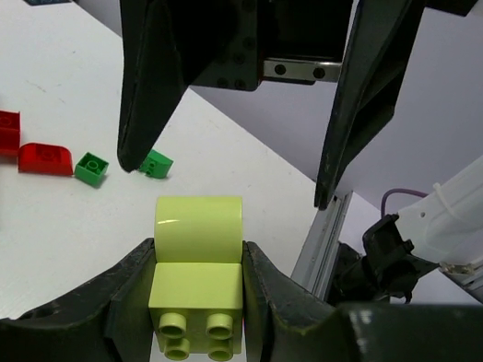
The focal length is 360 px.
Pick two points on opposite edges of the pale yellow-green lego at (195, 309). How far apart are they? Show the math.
Actual size ≈ 3.3 cm
Edge pixels: (195, 263), (195, 352)
Apparent size = 352 - 263 = 89 px
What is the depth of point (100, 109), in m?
0.58
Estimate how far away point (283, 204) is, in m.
0.64
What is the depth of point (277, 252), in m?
0.55
